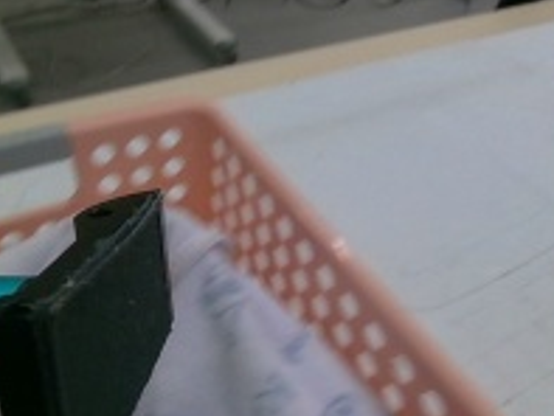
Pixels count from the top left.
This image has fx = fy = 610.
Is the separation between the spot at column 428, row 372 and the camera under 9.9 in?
yep
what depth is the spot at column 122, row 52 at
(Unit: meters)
It's 1.837 m away.
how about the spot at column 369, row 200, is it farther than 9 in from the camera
yep
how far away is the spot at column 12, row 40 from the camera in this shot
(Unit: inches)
Close to 72.5 in.
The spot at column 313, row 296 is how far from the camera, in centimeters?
That's 24.6 cm.
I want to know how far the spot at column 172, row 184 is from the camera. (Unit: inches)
Around 11.7 in.
